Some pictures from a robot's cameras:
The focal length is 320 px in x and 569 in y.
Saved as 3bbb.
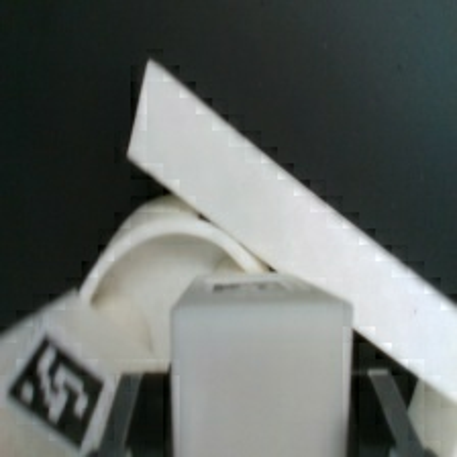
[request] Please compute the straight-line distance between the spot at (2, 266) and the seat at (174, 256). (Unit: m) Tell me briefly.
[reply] 0.085 metres
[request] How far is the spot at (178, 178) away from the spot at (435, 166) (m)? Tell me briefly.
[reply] 0.122 metres or so.
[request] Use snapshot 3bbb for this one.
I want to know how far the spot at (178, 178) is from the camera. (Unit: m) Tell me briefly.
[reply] Estimated at 0.119 metres.
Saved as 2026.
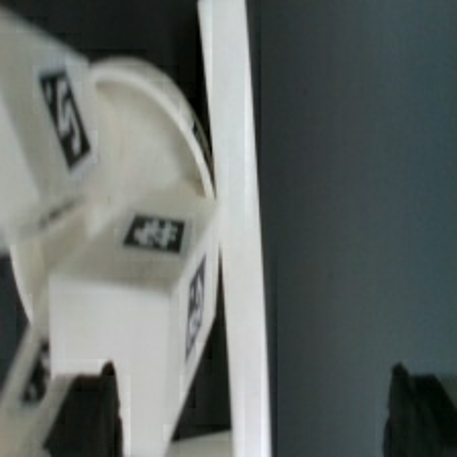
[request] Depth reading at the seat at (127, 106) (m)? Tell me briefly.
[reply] 0.161 metres or so.
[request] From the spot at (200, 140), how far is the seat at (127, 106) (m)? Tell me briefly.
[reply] Approximately 0.037 metres.
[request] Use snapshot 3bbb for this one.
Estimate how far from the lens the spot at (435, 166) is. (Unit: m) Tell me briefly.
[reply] About 0.154 metres from the camera.
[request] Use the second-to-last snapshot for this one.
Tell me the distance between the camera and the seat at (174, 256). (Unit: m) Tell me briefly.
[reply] The camera is 0.135 metres from the seat at (174, 256).
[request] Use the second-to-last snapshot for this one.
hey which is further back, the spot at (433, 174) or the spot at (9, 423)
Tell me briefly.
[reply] The spot at (433, 174).
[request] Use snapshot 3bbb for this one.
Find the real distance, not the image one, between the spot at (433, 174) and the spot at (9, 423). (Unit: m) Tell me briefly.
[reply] It comes to 0.173 metres.
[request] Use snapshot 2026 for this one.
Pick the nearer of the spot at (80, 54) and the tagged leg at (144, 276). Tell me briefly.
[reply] Closer: the tagged leg at (144, 276)
